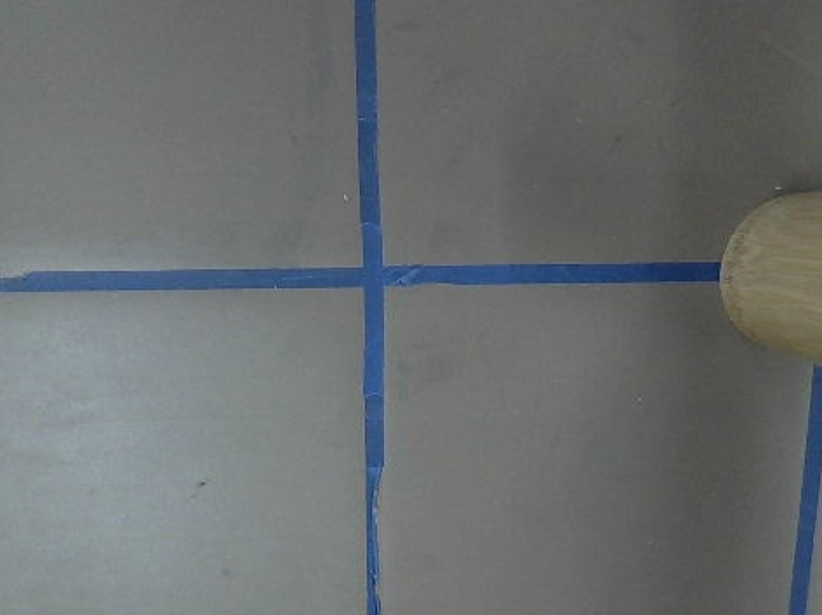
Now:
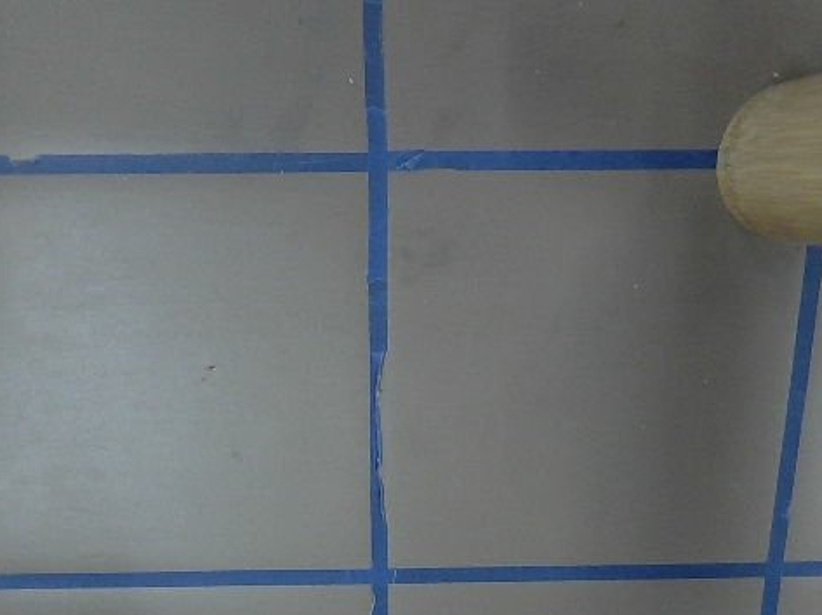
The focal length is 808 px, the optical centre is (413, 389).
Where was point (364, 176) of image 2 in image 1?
[359, 291]
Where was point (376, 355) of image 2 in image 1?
[372, 470]
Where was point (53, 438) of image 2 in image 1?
[38, 557]
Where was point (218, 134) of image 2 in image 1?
[210, 251]
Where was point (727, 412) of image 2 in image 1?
[736, 526]
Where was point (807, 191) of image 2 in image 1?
[815, 322]
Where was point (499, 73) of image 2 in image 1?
[496, 189]
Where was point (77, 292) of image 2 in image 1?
[65, 409]
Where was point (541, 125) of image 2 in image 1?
[539, 240]
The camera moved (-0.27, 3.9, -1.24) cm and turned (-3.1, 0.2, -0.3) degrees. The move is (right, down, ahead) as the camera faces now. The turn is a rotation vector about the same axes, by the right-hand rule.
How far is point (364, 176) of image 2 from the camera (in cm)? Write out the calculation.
In image 1: (359, 291)
Lens distortion: small
With the camera's turn undone = (359, 291) rotated by (3.1, -0.2, 0.3) degrees = (356, 246)
Parallax in y = 246 − 176 = 70 px
Pixels from centre = 246 − 389 = -143 px
Depth = (focal length × move down − pixels from centre × move ahead) ÷ parallax = (808 × 3.9 − (-143) × (-1.24)) ÷ 70 = (3151.2 − 177.32) ÷ 70 = 2973.88 ÷ 70 = 42.5 cm
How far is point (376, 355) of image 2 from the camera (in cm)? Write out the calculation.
In image 1: (372, 470)
Lens distortion: small
With the camera's turn undone = (372, 470) rotated by (3.1, -0.2, 0.3) degrees = (369, 426)
Parallax in y = 426 − 355 = 71 px
Pixels from centre = 426 − 389 = 37 px
Depth = (focal length × move down − pixels from centre × move ahead) ÷ parallax = (808 × 3.9 − 37 × (-1.24)) ÷ 71 = (3151.2 − (-45.88)) ÷ 71 = 3197.08 ÷ 71 = 45.0 cm
